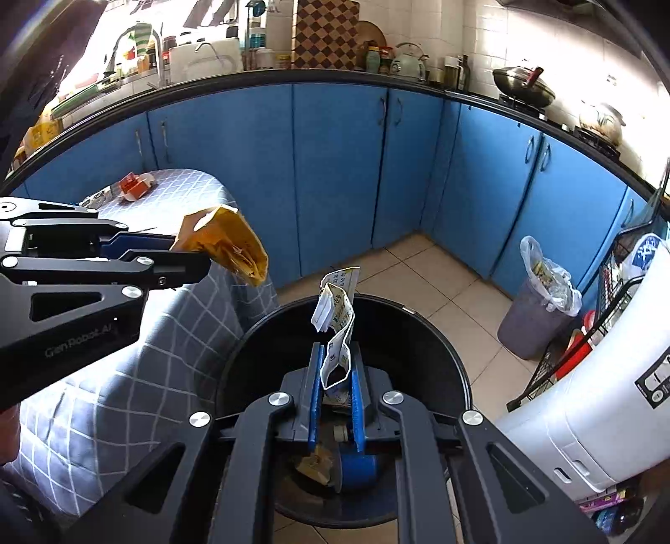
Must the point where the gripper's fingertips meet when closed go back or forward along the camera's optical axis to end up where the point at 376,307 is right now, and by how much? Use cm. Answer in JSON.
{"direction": "forward", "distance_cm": 13.7}

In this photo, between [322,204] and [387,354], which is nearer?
[387,354]

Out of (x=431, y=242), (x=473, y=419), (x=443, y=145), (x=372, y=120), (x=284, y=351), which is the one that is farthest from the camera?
(x=431, y=242)

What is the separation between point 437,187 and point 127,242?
1239 millimetres

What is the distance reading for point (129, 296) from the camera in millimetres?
63

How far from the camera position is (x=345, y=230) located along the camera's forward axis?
0.992 m

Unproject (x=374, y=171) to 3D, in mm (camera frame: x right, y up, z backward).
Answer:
(152, 419, -884)

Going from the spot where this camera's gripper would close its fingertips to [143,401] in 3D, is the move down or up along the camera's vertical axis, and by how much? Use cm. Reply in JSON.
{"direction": "down", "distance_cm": 4.5}

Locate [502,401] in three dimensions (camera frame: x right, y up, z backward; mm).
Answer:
(570, -396, -668)

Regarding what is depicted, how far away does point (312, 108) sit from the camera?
23.53 inches

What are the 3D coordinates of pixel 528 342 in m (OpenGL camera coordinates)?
(0.712, -0.212, -0.725)

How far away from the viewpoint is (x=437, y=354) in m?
0.236

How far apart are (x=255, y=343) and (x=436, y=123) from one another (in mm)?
1117

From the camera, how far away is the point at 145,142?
402 mm

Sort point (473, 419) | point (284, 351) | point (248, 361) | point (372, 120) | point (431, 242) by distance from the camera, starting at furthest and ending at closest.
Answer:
point (431, 242)
point (372, 120)
point (284, 351)
point (248, 361)
point (473, 419)

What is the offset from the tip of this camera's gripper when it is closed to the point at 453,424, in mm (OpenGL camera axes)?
(38, -10, 60)

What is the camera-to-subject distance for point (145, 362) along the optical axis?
0.439 feet

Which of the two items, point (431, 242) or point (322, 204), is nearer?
point (322, 204)

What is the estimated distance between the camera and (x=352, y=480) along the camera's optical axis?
27.1 cm

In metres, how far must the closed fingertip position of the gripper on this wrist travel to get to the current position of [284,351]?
0.170

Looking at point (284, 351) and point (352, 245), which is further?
point (352, 245)

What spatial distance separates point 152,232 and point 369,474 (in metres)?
0.412

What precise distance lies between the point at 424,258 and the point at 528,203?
0.576 m

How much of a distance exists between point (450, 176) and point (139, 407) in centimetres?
123.8

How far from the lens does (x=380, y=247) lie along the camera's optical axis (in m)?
1.231

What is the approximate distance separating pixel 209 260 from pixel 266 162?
61.2 centimetres

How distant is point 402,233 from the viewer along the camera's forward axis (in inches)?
48.39
